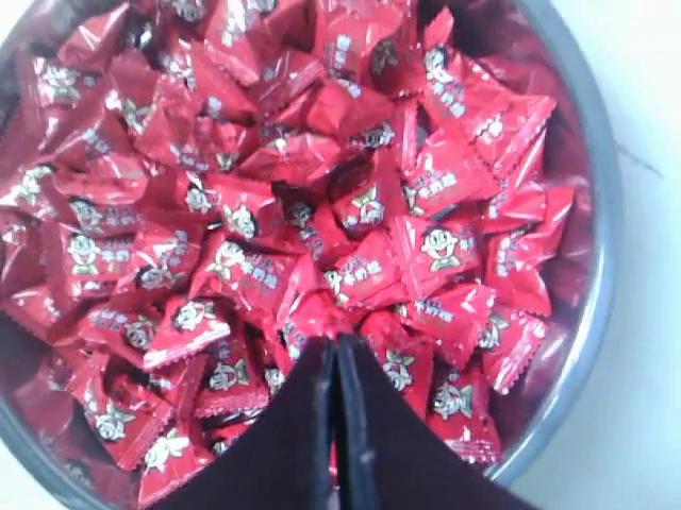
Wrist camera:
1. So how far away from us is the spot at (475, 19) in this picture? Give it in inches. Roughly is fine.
The camera is 7in from the spot at (475, 19).
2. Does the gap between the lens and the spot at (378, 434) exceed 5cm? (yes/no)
Yes
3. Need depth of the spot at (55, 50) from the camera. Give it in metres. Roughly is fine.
That's 0.20m.
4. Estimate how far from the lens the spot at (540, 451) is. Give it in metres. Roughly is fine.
About 0.17m.
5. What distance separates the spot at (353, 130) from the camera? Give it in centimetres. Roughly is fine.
Maybe 18cm.
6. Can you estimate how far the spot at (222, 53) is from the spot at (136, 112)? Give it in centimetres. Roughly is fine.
Approximately 4cm.
